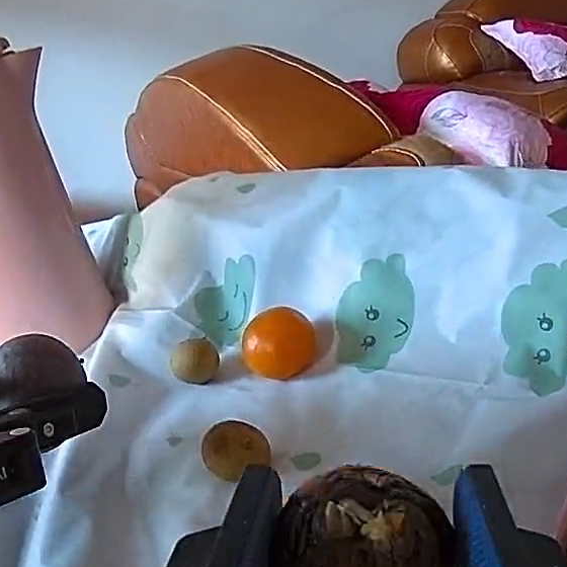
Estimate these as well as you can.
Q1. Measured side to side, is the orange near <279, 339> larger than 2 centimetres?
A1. yes

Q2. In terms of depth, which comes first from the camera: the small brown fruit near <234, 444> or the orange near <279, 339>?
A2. the small brown fruit

